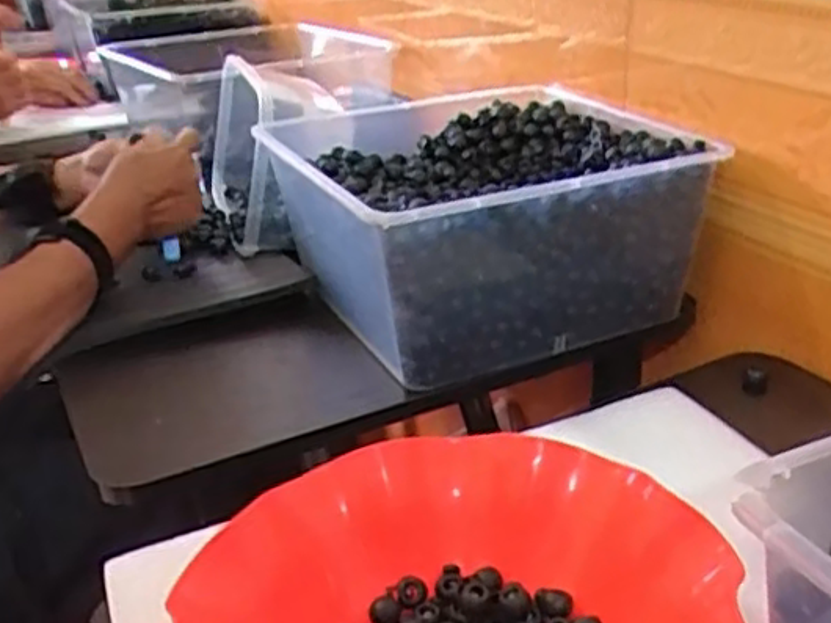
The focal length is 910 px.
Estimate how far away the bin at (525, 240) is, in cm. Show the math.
Edge pixels: (290, 226), (733, 152)
Real span ≈ 38.7 cm
Span in pixels = √((733 − 290)² + (226 − 152)²) = 449 px
Depth = focal length × real span / span in pixels = 910 × 38.7 / 449 = 78.4 cm
